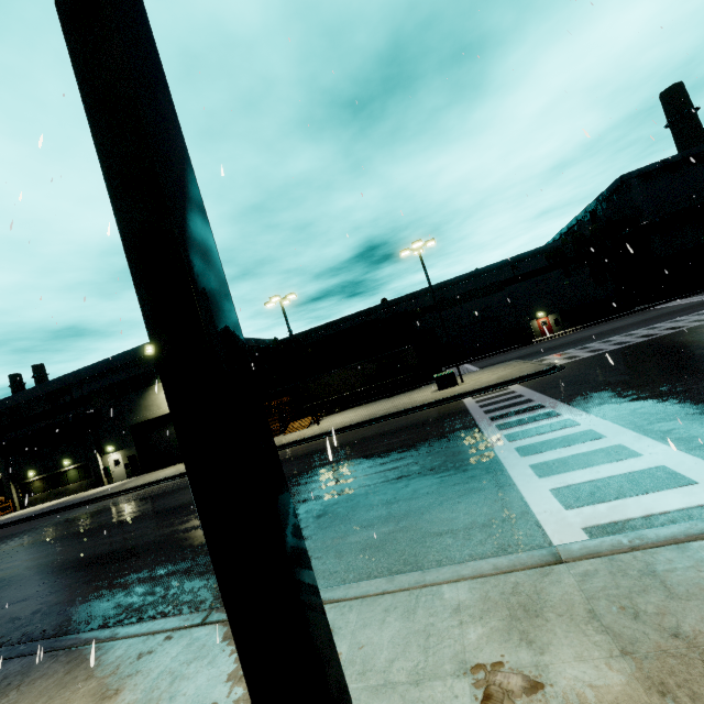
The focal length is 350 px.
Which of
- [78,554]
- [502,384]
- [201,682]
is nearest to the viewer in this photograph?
[201,682]

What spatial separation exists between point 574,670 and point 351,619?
2383 mm

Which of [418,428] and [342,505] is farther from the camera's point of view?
[418,428]

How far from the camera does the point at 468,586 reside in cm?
418

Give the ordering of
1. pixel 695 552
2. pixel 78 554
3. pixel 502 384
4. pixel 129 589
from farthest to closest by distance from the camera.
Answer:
pixel 502 384, pixel 78 554, pixel 129 589, pixel 695 552

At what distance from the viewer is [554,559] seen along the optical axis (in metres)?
4.14

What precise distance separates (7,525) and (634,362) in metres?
41.6

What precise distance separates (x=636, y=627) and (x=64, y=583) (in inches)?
509

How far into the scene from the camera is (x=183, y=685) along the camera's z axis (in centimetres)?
404

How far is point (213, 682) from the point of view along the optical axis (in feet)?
12.9

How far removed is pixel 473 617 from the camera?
3.70 meters

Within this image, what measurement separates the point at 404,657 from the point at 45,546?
19.0m

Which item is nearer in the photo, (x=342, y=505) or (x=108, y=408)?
(x=342, y=505)

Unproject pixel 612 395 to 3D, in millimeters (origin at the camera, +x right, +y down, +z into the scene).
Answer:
(8135, 1359, 11008)

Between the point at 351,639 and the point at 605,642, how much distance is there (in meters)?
2.47

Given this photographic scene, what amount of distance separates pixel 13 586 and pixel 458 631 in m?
14.3

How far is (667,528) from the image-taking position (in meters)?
4.07

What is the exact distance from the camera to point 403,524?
6871 millimetres

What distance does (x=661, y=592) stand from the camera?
330cm

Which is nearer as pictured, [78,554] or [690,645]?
[690,645]

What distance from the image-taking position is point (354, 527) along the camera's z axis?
7.41 m

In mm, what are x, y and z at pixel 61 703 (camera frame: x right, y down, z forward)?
(-3639, 4395, 4402)

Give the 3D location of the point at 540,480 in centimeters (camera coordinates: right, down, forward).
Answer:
(369, 251, 689)
